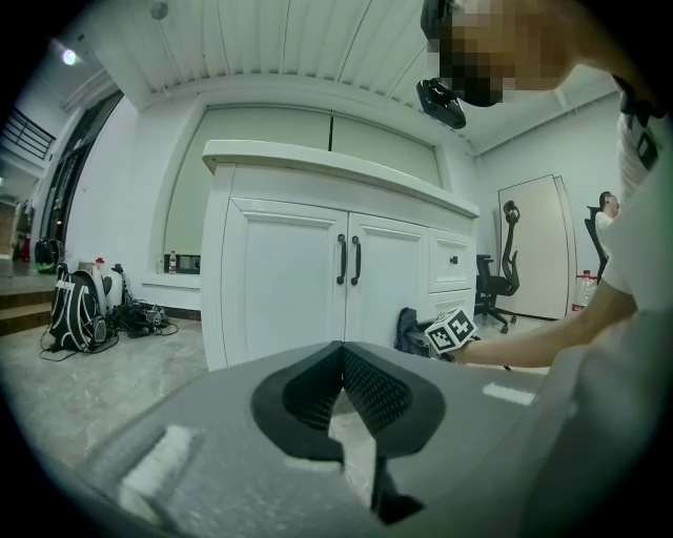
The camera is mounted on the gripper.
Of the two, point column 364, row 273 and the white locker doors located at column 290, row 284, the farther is point column 364, row 273.
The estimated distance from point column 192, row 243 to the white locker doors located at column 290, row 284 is 153 cm.
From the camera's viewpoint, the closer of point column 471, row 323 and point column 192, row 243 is point column 471, row 323.
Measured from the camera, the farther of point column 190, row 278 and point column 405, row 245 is point column 190, row 278.
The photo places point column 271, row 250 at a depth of 33 cm.
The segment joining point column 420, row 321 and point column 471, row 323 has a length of 21 cm.
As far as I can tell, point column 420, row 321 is 46 cm from the camera.
